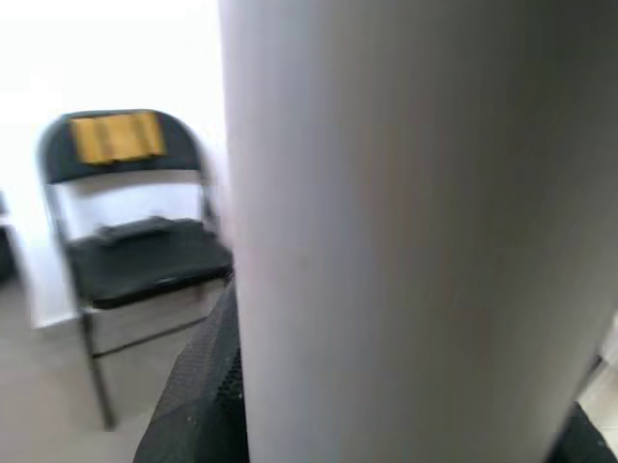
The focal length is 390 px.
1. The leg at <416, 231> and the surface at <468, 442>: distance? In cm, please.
Estimated: 4.1 centimeters.
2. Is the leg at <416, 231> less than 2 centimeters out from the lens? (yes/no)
No.
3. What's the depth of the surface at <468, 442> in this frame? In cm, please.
It's roughly 6.8 centimeters from the lens.
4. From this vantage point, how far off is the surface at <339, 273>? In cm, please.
It's about 6.1 centimeters away.
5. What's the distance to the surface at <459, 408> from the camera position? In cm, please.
It's roughly 6.6 centimeters from the lens.
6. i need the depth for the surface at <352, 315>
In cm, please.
The surface at <352, 315> sits about 6.2 centimeters away.
